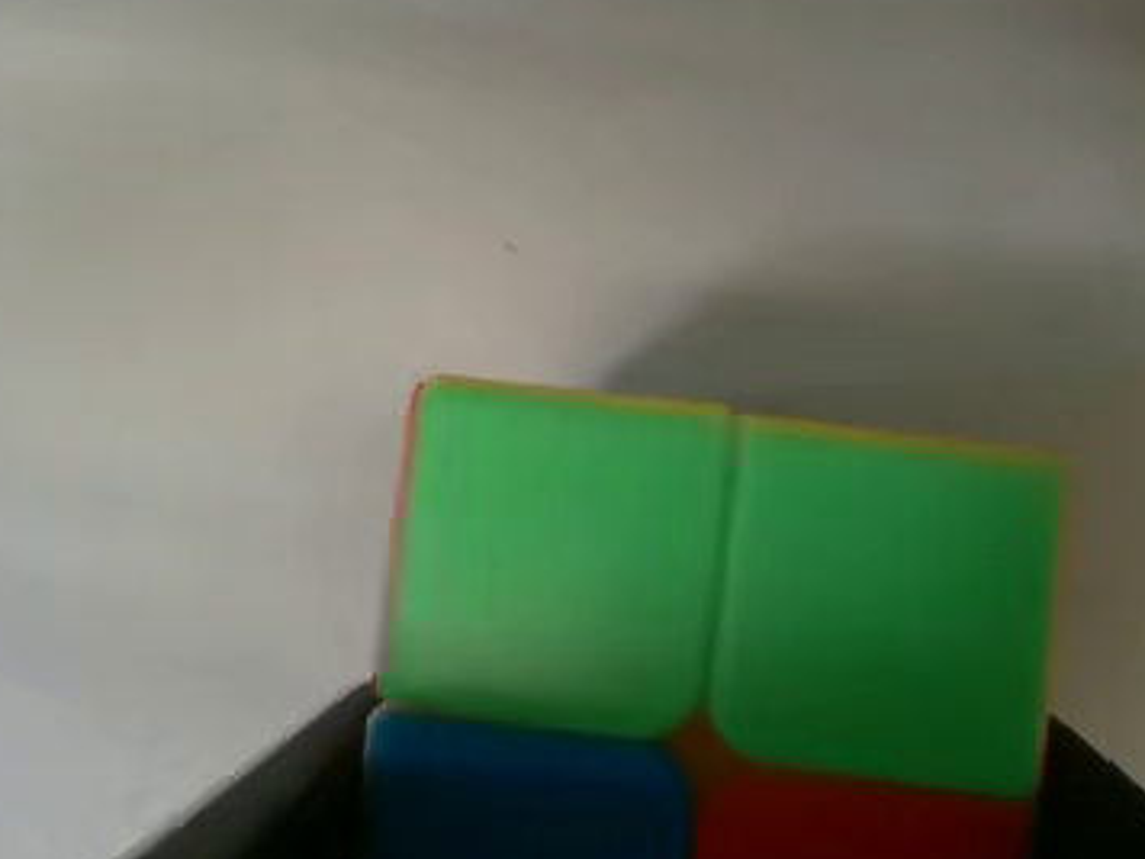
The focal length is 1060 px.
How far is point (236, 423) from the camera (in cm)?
15.1
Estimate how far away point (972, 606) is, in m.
0.091
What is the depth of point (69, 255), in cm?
15.5
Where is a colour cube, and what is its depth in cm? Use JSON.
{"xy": [709, 731], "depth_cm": 9.1}
